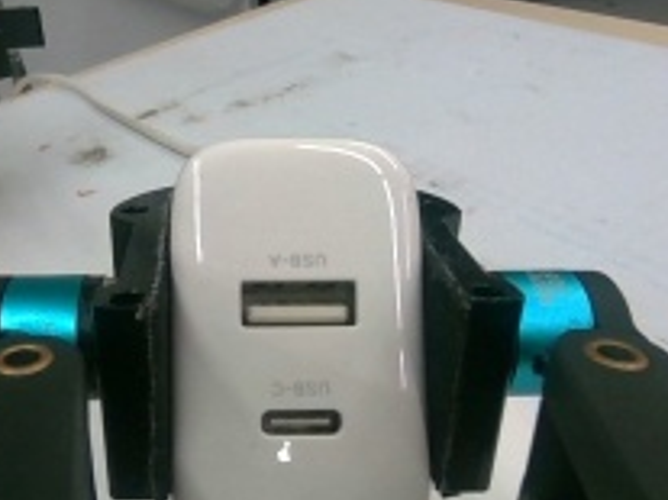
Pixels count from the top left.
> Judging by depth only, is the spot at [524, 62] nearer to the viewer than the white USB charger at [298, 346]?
No
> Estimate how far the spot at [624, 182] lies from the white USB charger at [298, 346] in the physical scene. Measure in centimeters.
30.4 cm
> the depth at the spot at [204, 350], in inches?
3.6 in
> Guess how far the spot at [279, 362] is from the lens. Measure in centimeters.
9.3 cm
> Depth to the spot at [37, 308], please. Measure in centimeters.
8.6 cm
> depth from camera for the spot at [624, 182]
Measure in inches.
14.1 in
